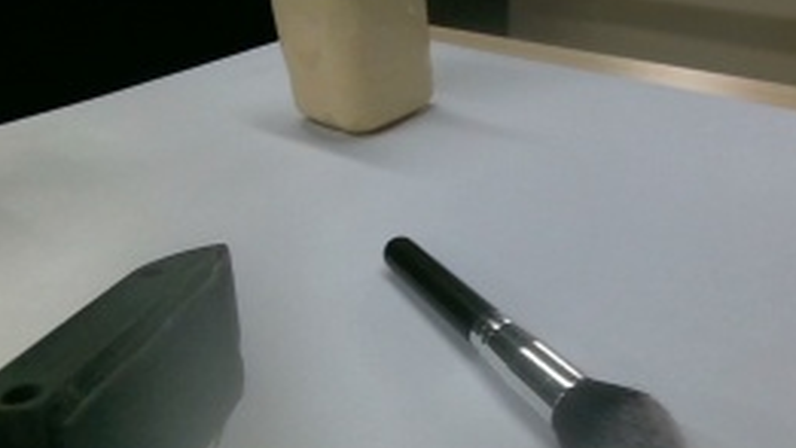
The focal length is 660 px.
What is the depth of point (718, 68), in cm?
153.2
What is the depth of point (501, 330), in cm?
23.9
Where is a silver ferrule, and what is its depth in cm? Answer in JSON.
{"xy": [519, 355], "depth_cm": 22.9}
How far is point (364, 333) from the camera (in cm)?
27.0
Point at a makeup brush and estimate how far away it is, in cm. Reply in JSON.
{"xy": [614, 428], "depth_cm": 18.7}
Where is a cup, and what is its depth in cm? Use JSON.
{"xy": [349, 4], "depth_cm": 39.9}
